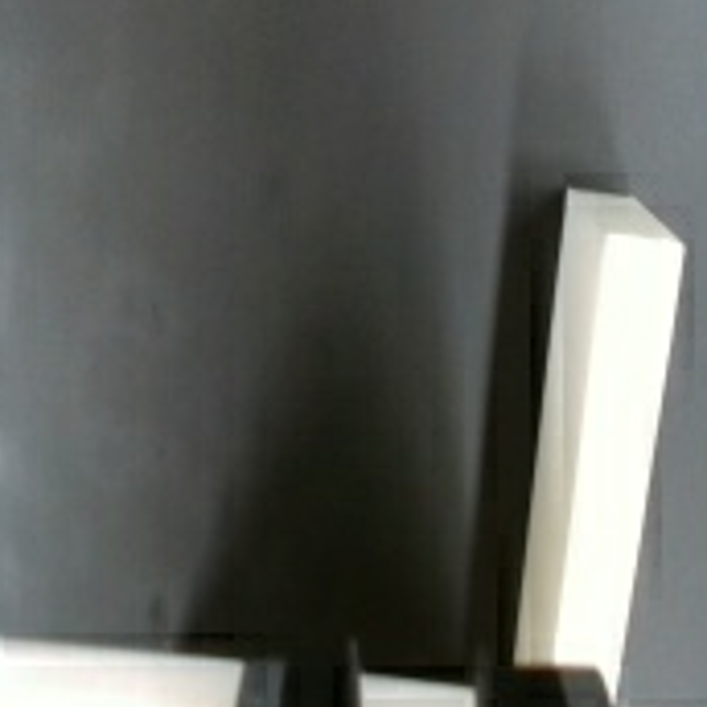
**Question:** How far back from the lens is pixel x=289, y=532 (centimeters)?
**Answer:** 21.0 cm

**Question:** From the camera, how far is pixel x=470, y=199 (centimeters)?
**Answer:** 19.1 cm

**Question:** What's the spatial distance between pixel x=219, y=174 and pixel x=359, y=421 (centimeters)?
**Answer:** 5.9 cm

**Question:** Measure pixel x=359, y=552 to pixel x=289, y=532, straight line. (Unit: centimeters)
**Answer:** 2.3 cm

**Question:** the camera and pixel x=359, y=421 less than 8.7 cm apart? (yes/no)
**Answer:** No

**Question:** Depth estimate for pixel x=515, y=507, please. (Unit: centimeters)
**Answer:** 21.2 cm

